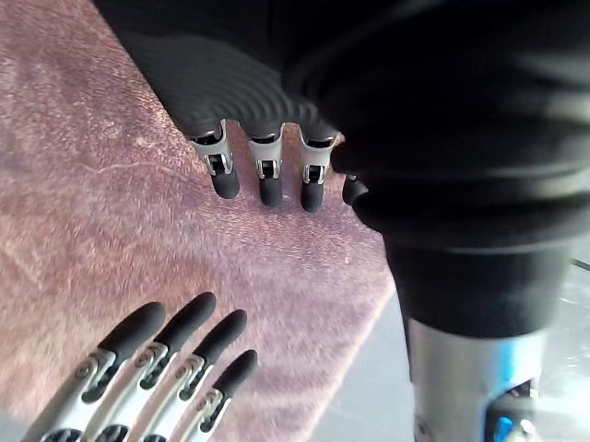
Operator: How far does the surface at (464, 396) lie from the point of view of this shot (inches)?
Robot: Close to 2.3 in.
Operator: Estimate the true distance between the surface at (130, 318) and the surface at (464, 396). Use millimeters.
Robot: Looks like 143 mm.
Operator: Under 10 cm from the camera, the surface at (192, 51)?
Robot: Yep
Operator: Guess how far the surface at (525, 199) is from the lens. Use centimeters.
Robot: Close to 4.5 cm.
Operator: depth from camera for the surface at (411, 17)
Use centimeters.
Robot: Roughly 4.0 cm from the viewpoint.
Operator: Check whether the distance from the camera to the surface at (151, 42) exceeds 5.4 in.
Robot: Nope
